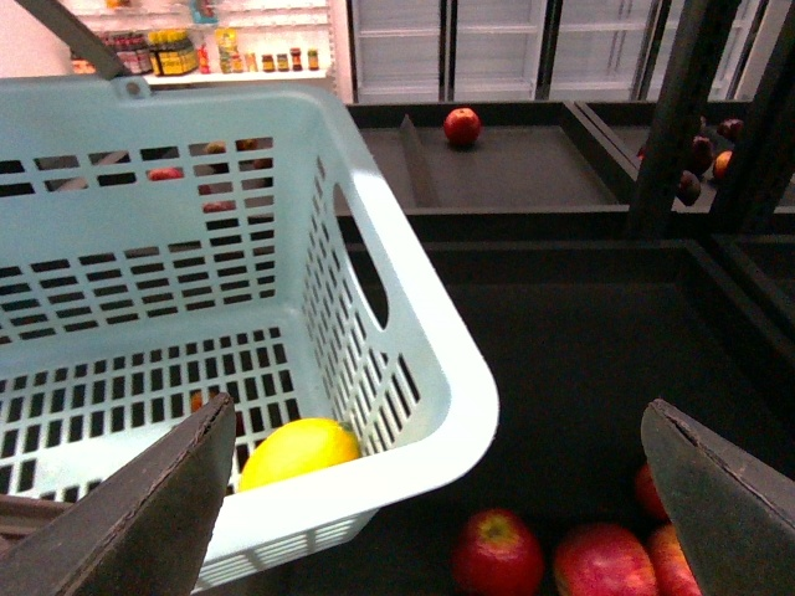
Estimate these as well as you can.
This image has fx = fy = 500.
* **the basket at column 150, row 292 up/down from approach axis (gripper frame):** down by 0.114 m
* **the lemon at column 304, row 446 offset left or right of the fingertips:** left by 0.062 m
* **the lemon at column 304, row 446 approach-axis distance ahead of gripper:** 0.130 m
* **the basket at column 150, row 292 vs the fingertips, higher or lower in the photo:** higher
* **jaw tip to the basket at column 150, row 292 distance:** 0.346 m
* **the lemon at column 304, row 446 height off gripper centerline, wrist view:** down by 0.145 m
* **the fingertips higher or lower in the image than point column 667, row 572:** higher
